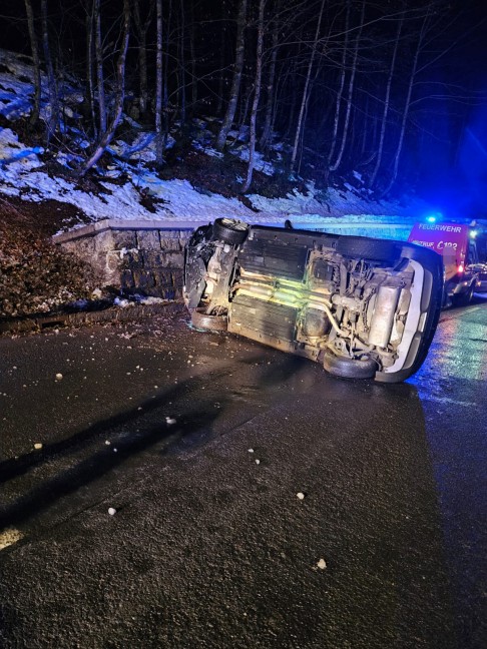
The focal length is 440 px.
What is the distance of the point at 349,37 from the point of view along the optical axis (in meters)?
21.3

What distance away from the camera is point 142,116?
59.1ft

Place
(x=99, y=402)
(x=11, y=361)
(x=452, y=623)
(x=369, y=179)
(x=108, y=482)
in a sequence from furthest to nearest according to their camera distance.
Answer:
(x=369, y=179), (x=11, y=361), (x=99, y=402), (x=108, y=482), (x=452, y=623)

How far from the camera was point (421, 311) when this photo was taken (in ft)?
16.7

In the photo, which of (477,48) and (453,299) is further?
(477,48)

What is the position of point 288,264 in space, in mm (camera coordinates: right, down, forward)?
(607, -812, 5941)

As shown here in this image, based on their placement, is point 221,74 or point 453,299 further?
point 221,74

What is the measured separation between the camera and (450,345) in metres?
7.67

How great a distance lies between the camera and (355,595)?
2.37 metres

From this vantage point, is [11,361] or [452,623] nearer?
[452,623]

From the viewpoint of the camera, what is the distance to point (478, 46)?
2984 cm

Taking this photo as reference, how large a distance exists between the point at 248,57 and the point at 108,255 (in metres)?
20.0

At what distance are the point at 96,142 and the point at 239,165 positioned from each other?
23.3 ft

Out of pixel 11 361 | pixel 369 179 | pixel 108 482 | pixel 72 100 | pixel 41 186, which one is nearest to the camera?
pixel 108 482

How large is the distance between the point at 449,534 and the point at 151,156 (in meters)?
15.7

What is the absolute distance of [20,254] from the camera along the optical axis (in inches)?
321

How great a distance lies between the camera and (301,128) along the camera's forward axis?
21891 mm

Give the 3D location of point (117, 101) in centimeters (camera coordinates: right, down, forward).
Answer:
(-328, -581, 1137)

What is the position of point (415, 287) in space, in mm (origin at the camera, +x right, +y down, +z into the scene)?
(2027, -431, 5148)

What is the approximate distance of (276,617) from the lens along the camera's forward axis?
220 centimetres

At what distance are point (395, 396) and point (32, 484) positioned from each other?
156 inches

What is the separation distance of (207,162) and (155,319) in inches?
438

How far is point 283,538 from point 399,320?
3289mm
